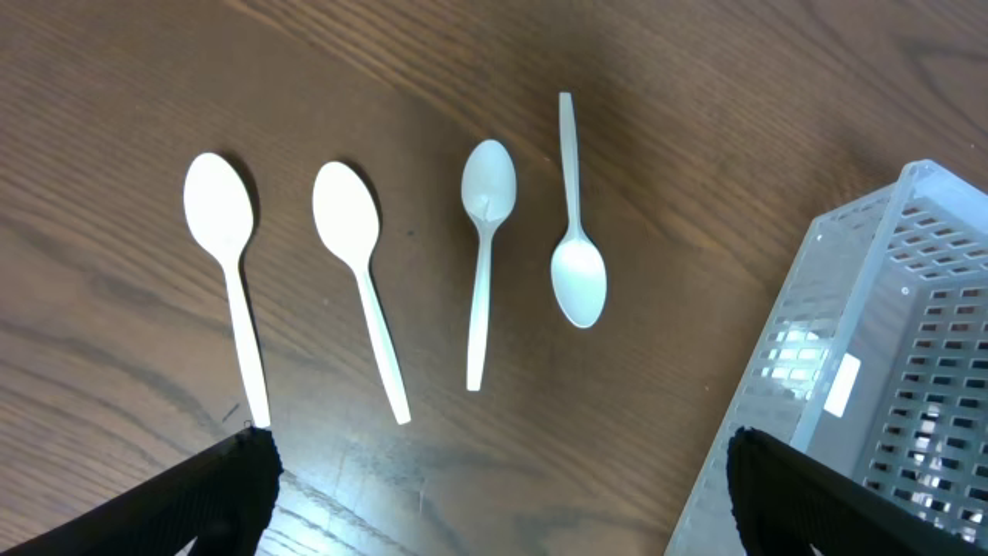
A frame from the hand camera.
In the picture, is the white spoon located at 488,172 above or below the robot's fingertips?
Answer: Above
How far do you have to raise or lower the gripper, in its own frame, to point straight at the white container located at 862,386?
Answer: 15.8 cm down
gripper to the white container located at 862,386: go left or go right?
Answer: Right
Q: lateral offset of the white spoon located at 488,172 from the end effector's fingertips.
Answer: 0.6 cm left
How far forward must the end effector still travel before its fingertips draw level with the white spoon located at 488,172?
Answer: 26.8 cm
